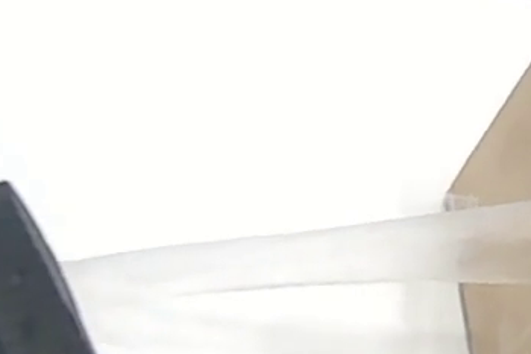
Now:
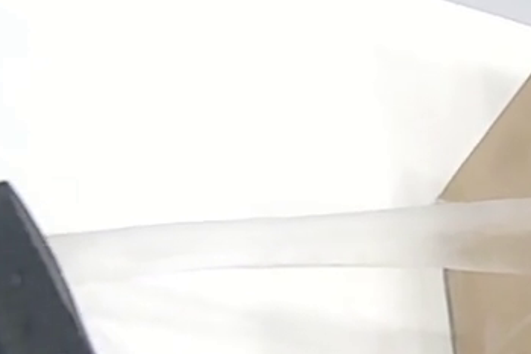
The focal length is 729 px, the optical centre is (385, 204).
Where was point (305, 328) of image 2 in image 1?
[312, 337]
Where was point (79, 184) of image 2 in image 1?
[73, 204]
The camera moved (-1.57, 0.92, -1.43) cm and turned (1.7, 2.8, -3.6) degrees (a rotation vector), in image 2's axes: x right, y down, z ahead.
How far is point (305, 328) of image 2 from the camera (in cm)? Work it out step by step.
In image 1: (312, 337)
Lens distortion: small
Corrected for the turn = (312, 337) rotated by (-1.7, -2.8, 3.6) degrees = (266, 354)
Disparity in x = 266 - 305 = -39 px
Pixels from centre = 266 - 385 = -119 px
Depth = (focal length · move right - pixels from centre · move ahead) / disparity = (729 · (-1.57) - (-119) · (-1.43)) / (-39) = (-1144.53 - 170.17) / (-39) = -1314.7 / (-39) = 33.7 cm
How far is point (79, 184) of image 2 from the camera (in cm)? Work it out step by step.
In image 1: (73, 204)
Lens distortion: too large to triangulate
Depth ≈ 33.5 cm
